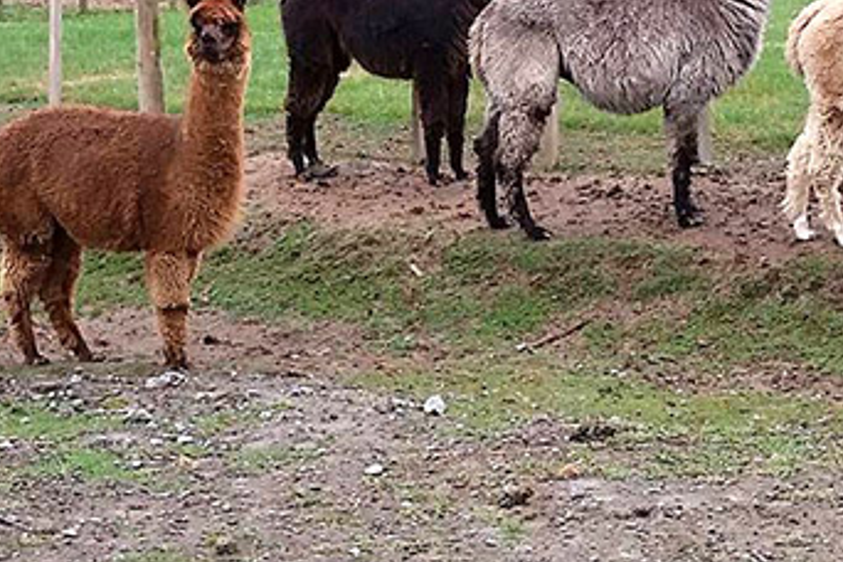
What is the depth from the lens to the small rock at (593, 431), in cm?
769.5
